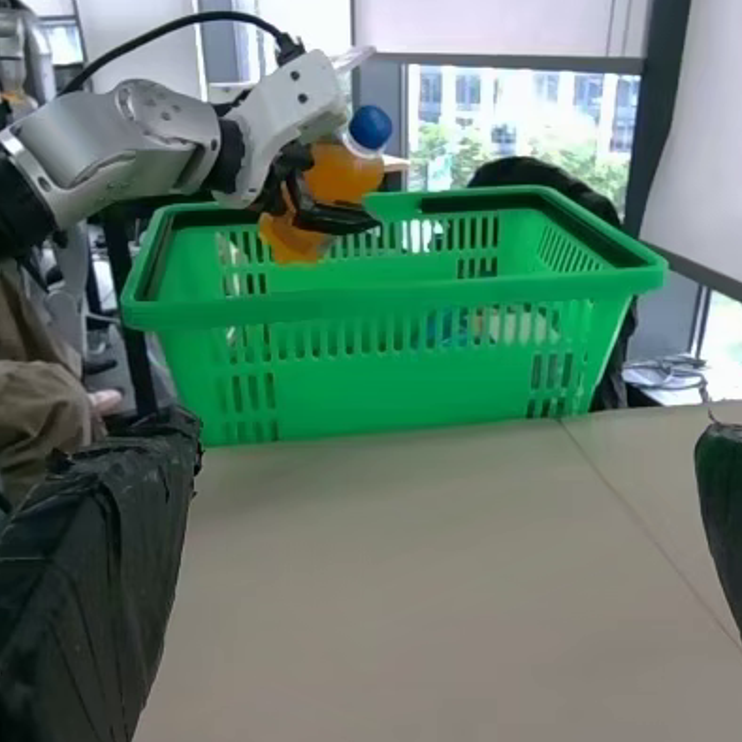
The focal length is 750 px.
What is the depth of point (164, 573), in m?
0.088
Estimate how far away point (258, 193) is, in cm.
47.6
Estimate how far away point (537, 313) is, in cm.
53.5
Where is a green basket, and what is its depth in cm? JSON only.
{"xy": [257, 345], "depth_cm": 50.6}
